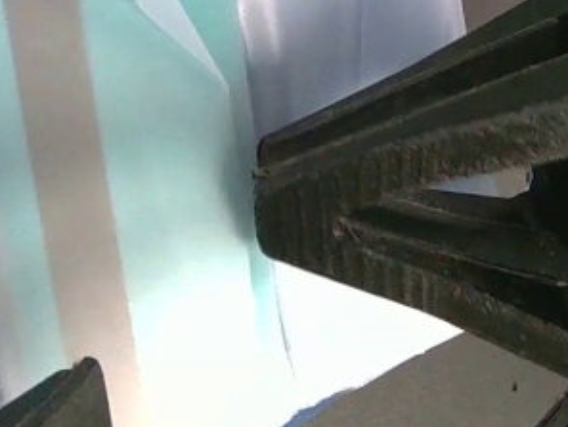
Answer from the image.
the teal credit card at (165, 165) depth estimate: 0.13 m.
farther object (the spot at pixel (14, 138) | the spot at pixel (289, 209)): The spot at pixel (289, 209).
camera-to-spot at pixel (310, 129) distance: 0.14 m.
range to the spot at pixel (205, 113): 0.13 m.
